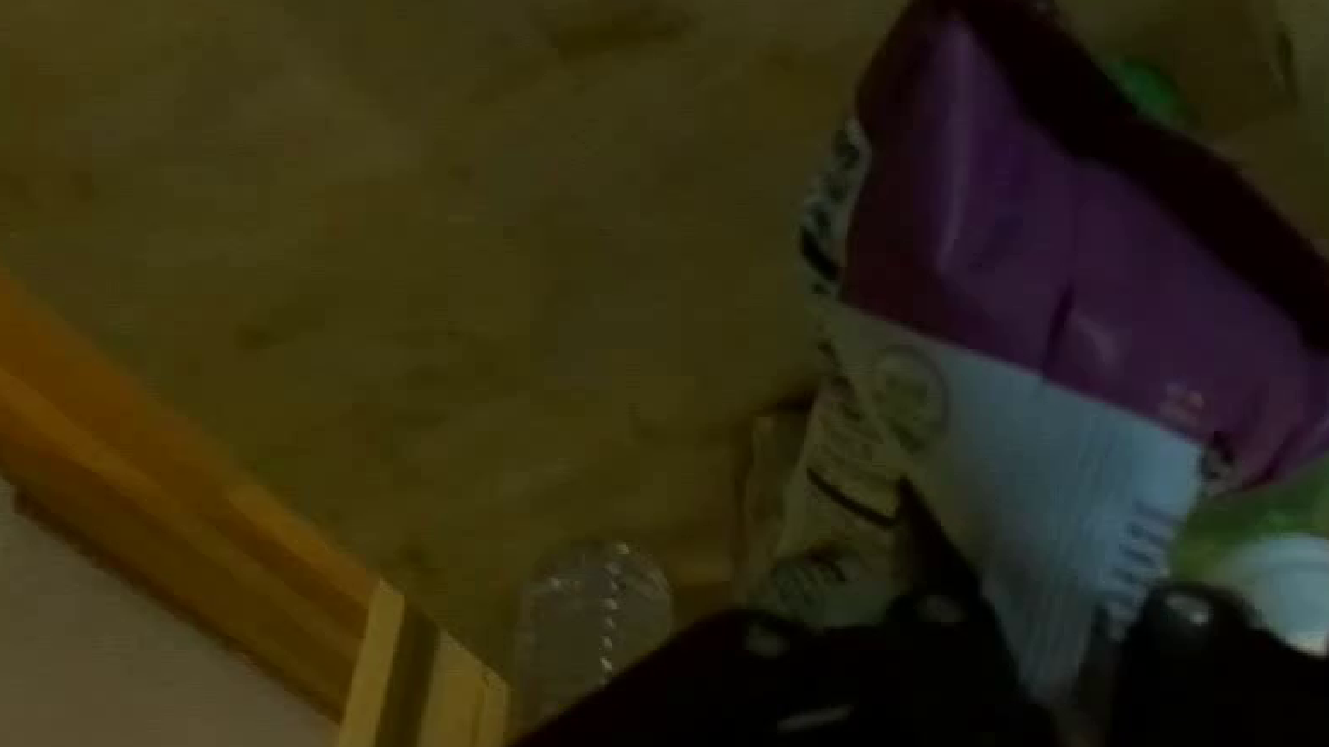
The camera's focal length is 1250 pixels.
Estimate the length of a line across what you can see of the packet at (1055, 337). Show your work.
Actual size ≈ 6.1 cm
Opposite edges: (865, 551), (1217, 157)
Size in pixels = √((1217 − 865)² + (551 − 157)²) = 528 px
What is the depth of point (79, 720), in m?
1.38
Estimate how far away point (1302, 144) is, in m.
0.40
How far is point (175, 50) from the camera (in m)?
0.37
